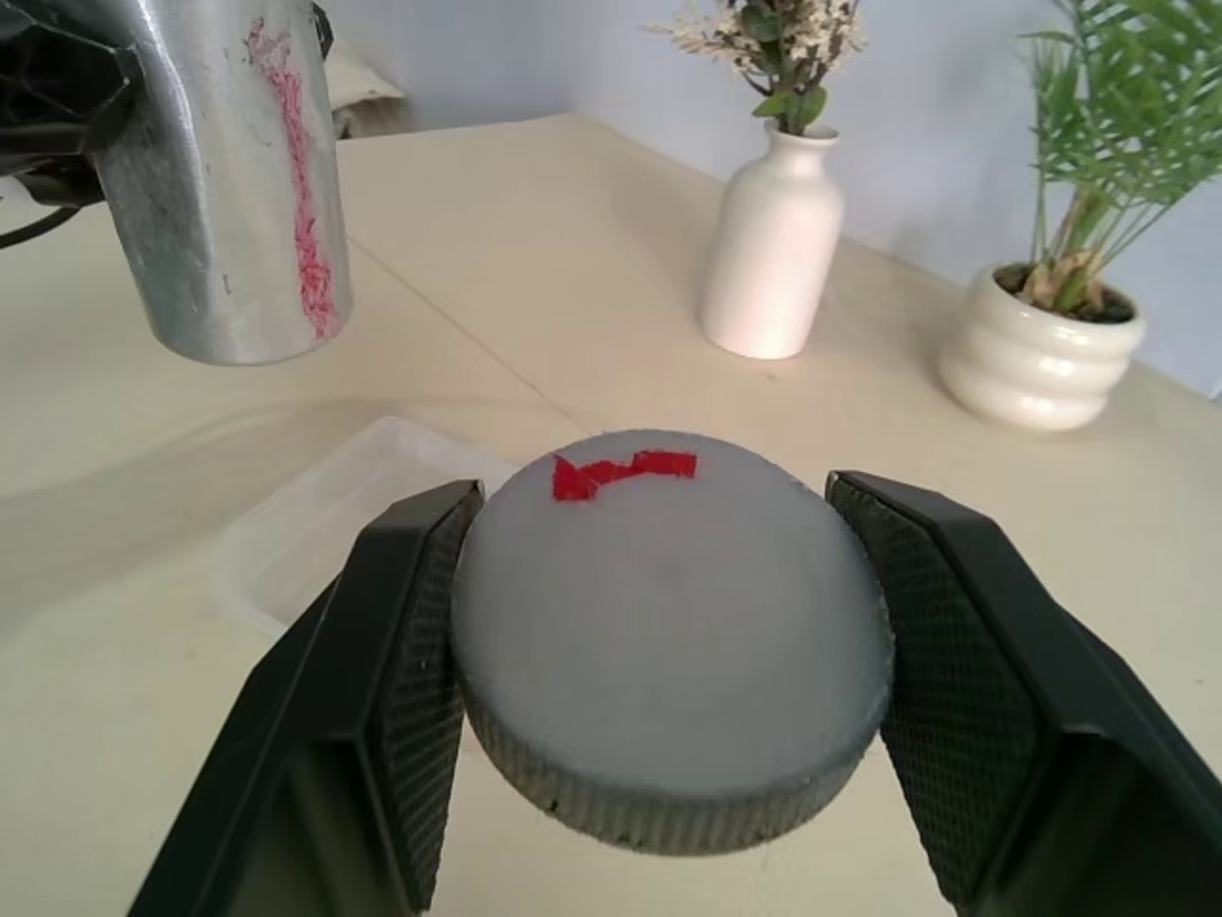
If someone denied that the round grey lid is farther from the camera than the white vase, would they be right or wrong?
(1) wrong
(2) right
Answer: (2)
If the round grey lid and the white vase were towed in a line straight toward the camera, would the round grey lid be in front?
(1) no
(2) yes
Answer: (2)
